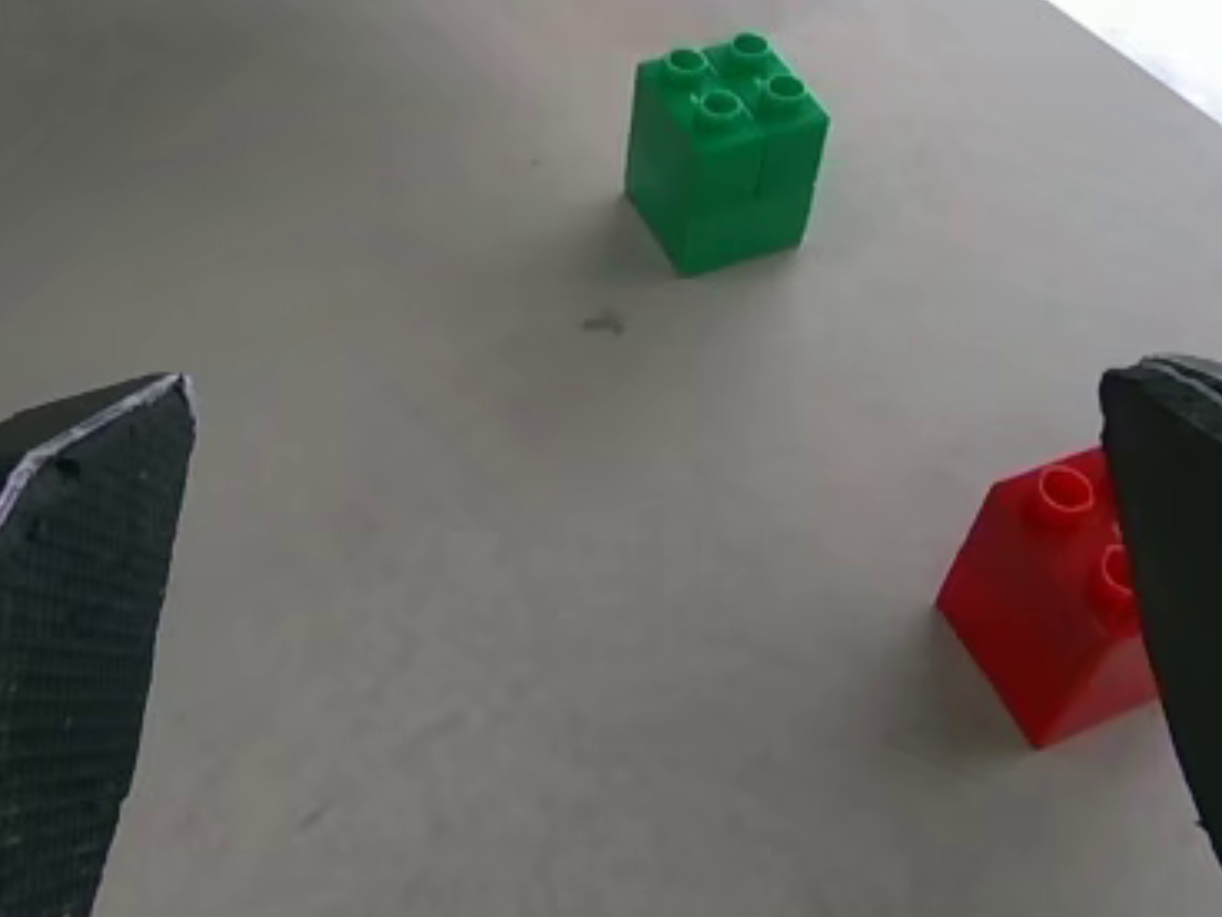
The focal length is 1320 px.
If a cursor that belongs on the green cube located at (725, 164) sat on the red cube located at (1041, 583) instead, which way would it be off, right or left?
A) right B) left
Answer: A)
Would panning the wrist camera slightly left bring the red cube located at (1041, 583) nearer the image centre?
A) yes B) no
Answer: B)
